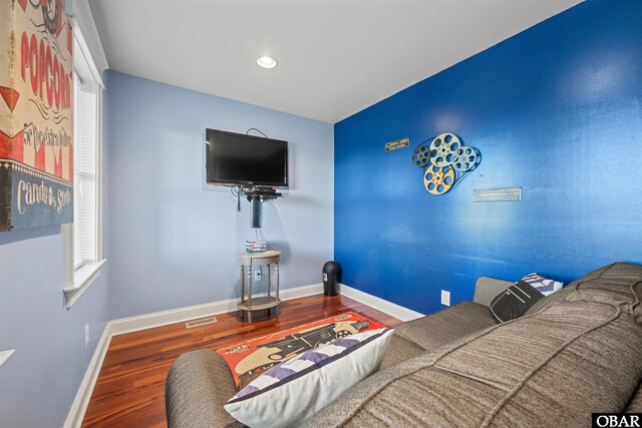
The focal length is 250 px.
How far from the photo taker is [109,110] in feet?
7.75

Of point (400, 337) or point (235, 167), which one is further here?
point (235, 167)

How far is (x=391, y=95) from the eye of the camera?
289 cm

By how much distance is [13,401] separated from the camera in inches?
31.6

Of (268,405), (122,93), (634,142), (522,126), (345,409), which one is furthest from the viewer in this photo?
(122,93)

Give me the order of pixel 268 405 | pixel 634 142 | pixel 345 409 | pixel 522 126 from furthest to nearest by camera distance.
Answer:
pixel 522 126 > pixel 634 142 > pixel 268 405 > pixel 345 409

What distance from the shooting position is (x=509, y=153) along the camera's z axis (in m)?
1.93

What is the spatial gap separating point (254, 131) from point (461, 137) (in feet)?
7.65

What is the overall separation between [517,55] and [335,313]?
2.91m

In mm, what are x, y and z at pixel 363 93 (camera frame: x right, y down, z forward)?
(497, -1403, 2871)

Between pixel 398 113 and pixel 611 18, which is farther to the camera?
pixel 398 113

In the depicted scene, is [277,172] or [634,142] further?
[277,172]

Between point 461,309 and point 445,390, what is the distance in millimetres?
1673

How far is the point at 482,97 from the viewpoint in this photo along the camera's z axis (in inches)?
82.4

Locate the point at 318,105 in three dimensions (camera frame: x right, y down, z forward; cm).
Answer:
(-3, -139, 317)

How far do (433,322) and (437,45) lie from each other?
2141 mm

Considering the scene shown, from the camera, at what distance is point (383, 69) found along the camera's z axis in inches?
93.7

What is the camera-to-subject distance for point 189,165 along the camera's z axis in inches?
109

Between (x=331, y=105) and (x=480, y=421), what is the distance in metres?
3.29

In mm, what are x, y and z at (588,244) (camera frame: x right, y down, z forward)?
(1706, 192, 1572)

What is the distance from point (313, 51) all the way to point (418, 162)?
57.0 inches

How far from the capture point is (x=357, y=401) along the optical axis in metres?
0.41

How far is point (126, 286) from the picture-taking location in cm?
245
